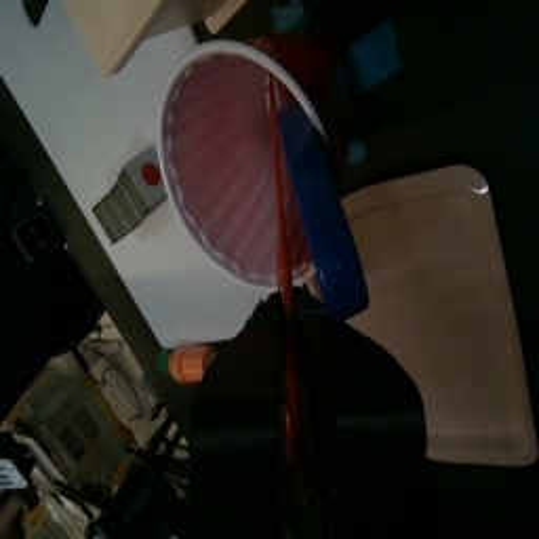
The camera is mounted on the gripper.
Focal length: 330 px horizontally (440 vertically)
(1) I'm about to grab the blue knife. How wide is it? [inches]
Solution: 0.6 in
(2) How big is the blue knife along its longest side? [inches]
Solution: 3.0 in
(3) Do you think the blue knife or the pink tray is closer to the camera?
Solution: The blue knife
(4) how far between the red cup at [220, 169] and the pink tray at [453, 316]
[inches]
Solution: 8.0 in
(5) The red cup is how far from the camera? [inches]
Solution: 8.5 in
